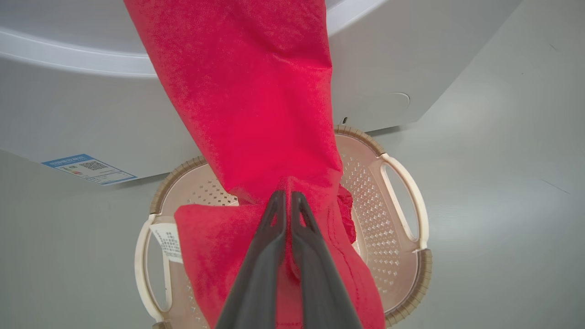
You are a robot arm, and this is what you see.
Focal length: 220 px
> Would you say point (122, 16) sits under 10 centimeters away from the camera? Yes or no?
no
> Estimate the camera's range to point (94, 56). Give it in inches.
7.4
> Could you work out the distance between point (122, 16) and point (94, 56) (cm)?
5.0
